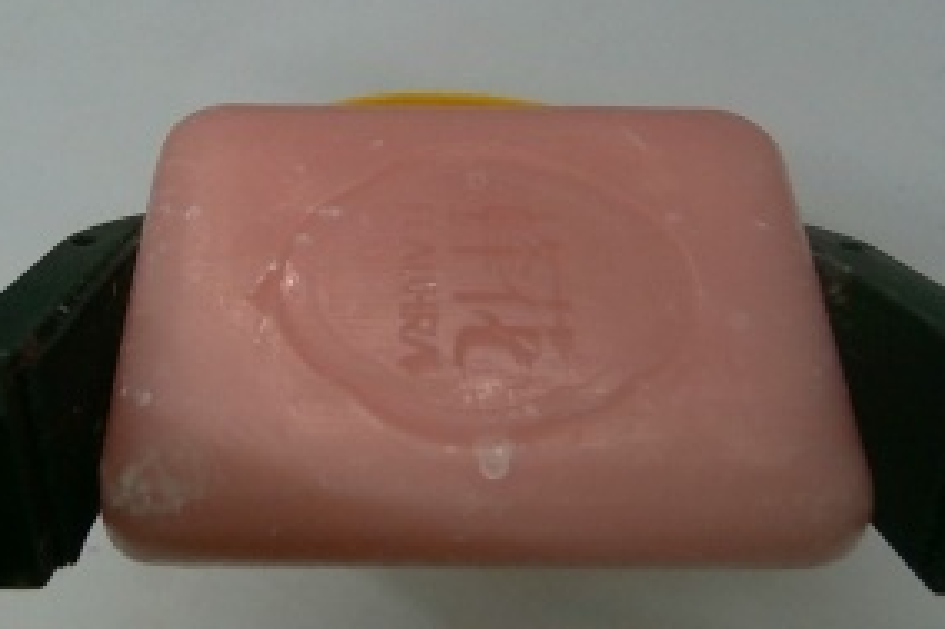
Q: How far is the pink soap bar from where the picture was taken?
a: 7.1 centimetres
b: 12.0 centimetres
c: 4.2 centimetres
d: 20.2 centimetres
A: a
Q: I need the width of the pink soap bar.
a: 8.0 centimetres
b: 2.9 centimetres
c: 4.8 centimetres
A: c
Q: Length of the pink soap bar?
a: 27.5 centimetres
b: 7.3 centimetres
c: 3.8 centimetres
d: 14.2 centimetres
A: b
